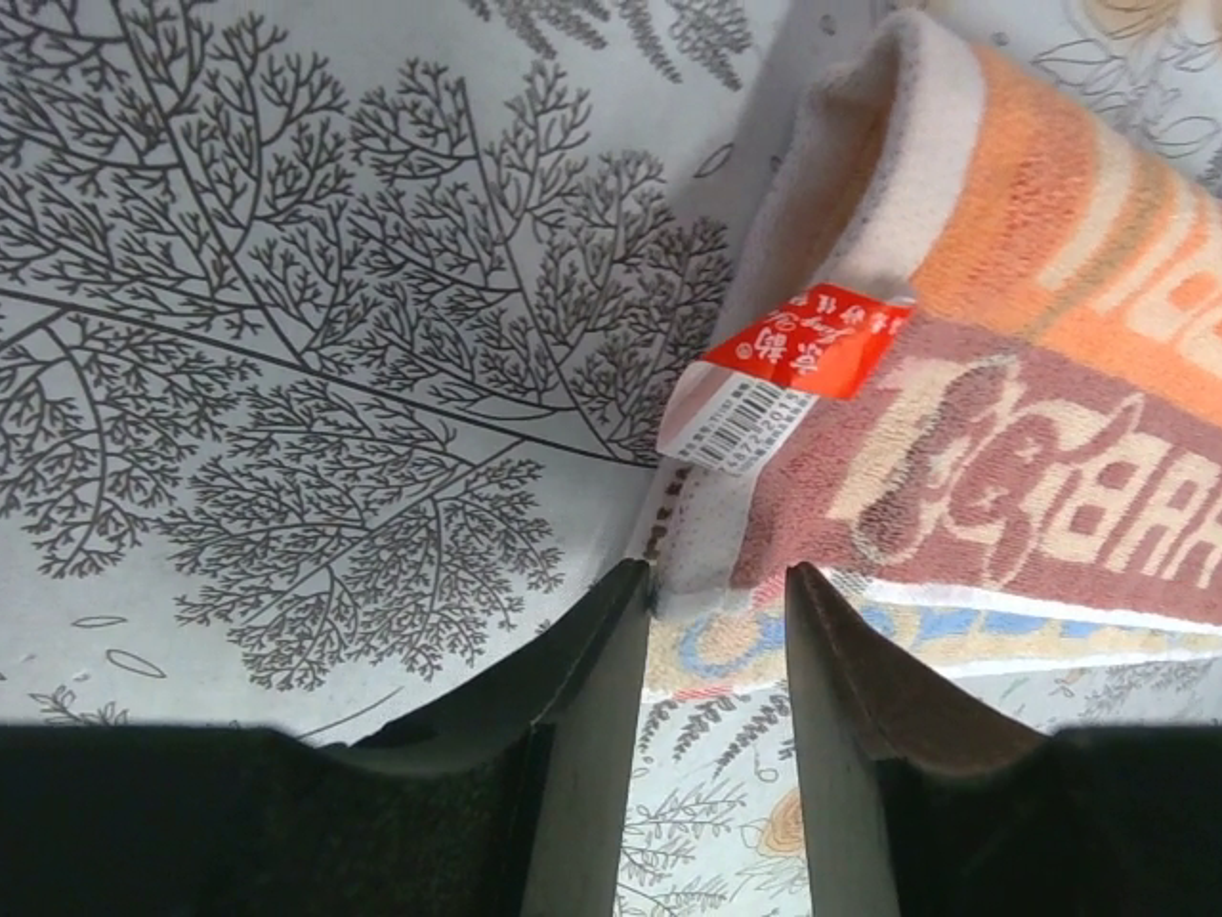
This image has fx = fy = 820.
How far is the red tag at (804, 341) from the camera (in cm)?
11.6
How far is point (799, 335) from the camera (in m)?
0.118
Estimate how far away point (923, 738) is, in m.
0.071
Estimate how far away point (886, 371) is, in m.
0.153
